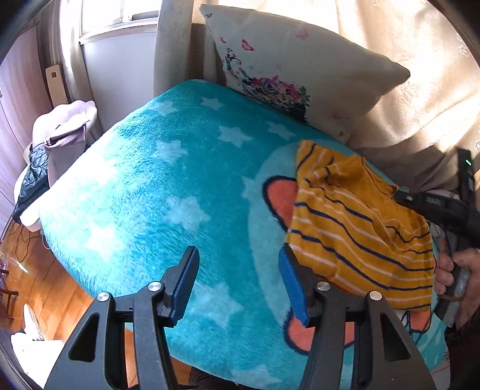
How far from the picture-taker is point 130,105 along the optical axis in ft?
2.146

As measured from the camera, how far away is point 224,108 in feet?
1.108

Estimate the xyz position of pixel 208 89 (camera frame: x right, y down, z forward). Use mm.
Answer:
(-71, -260, 368)

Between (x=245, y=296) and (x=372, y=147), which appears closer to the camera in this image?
(x=245, y=296)

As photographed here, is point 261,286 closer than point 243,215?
Yes

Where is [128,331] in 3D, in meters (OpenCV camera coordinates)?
(-0.115, 0.134, 0.131)

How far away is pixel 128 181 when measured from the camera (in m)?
0.218

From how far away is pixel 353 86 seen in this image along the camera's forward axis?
210 millimetres

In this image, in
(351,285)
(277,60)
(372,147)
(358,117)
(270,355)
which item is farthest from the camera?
(372,147)

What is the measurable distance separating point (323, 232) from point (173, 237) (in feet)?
0.574

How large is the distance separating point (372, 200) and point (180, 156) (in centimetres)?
33.8

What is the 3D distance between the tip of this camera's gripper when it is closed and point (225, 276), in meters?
0.074

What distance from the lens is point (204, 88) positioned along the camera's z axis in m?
0.367

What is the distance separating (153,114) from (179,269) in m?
0.303

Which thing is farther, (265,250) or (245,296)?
(265,250)

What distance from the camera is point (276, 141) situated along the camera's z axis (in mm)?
316

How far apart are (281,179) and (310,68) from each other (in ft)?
0.619

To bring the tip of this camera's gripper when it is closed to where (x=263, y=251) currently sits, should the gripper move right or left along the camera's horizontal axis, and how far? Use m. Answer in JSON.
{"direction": "right", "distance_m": 0.029}

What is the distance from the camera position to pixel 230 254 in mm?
201

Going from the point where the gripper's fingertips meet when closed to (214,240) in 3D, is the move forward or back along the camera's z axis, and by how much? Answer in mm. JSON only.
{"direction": "forward", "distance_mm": 75}

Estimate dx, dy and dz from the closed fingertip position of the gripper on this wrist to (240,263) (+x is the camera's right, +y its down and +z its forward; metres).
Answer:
(0.002, 0.034, 0.068)

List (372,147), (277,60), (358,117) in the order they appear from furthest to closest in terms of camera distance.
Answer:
(372,147) → (358,117) → (277,60)

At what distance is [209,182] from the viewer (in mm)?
243

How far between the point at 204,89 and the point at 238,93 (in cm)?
7.9

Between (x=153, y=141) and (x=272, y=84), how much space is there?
0.229m

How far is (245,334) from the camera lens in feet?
0.514

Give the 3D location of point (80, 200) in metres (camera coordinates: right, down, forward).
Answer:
(-0.219, -0.002, 0.185)
